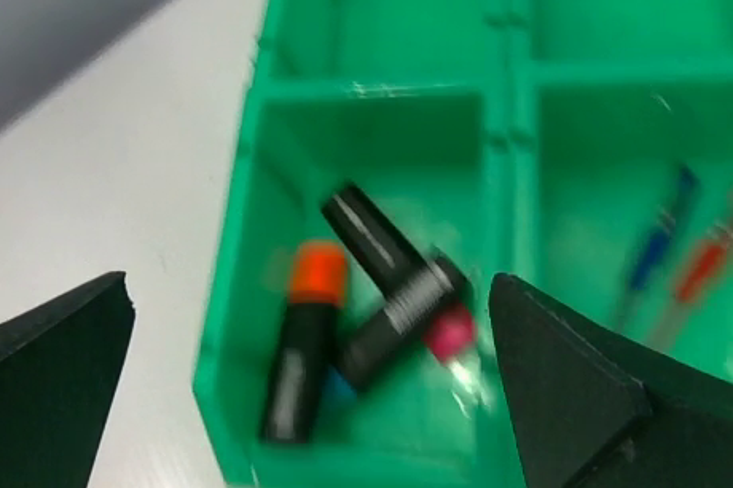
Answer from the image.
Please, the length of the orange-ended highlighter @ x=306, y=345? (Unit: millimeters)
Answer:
102 mm
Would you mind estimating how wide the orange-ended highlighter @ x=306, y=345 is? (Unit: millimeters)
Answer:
26 mm
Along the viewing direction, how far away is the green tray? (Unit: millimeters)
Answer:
268 mm
